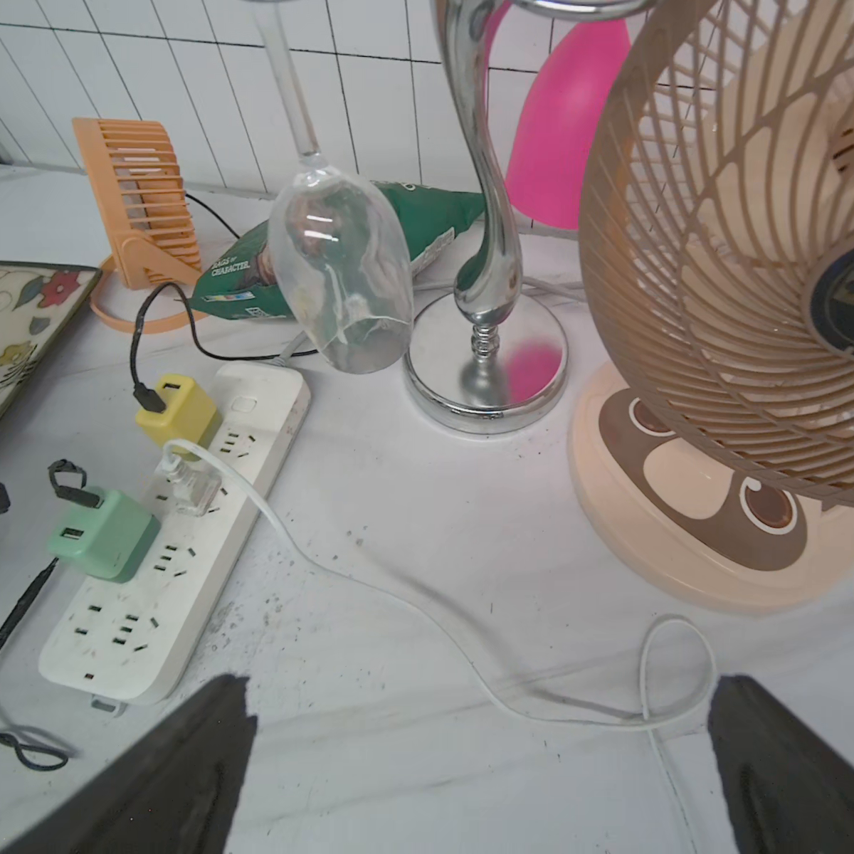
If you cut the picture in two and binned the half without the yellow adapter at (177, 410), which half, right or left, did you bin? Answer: right
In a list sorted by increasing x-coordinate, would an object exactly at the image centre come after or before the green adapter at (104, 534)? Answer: after
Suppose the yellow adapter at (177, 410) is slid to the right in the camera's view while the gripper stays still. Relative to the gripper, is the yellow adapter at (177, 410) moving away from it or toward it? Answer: toward it
